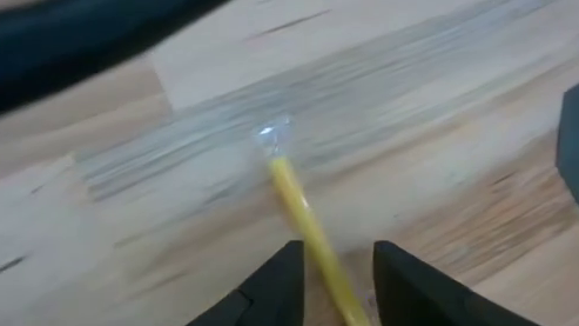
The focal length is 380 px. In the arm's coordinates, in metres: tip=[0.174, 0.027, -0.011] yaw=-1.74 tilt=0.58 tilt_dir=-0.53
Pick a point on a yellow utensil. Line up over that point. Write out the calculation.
Yellow utensil: pixel (307, 219)
Spot straight below the gripper: (329, 261)
Gap right in the image ~ -0.007 m
Gap up in the image ~ 0.014 m
Image right, in the arm's axes = (cos(yaw), sin(yaw)) = (cos(-1.74), sin(-1.74)) = (-0.168, -0.986)
Image up, in the arm's axes = (-sin(yaw), cos(yaw)) = (0.986, -0.168)
Move = gap right * image right + gap up * image up = -0.007 * (-0.168, -0.986) + 0.014 * (0.986, -0.168) = (0.015, 0.005) m
Goal = tip + move = (0.174, 0.027) + (0.015, 0.005) = (0.189, 0.032) m
Length of the move = sqrt(0.015**2 + 0.005**2) = 0.016 m
Lined up before the move (within 0.02 m)? 0.016 < 0.02, so yes
